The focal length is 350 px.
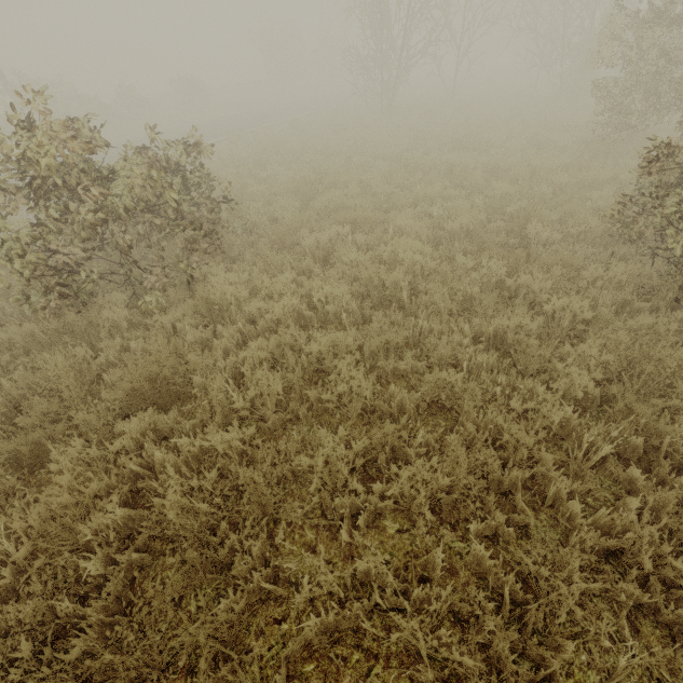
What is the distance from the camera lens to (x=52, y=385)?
3.96 metres

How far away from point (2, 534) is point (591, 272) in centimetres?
732

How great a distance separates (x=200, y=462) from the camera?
3566mm

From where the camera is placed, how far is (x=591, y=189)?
8171 millimetres

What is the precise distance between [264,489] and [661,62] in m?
13.3

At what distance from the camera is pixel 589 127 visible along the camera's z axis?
12694 mm

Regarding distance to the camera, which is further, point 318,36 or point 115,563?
point 318,36

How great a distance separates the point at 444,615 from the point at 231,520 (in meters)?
1.86

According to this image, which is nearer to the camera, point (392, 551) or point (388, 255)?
point (392, 551)

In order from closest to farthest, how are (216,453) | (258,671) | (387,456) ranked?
(258,671) → (387,456) → (216,453)

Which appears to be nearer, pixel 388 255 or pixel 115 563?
pixel 115 563

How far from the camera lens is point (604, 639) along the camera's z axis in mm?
2205

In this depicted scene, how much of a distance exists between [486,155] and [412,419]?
10171 mm

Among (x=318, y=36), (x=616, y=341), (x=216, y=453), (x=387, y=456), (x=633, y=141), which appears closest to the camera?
(x=387, y=456)

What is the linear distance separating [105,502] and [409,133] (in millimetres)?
16975

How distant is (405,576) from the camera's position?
266 centimetres

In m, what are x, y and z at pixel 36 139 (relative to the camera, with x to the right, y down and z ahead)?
(-4.05, -2.68, 4.61)

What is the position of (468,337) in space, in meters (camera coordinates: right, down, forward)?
(1.56, -0.05, 4.23)

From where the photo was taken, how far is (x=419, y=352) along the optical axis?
15.1 ft

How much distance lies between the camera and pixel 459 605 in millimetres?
2335

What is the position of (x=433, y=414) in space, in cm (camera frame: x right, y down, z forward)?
(102, 81, 382)

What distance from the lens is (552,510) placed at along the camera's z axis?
295 centimetres

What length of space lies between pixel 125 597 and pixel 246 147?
16608 millimetres
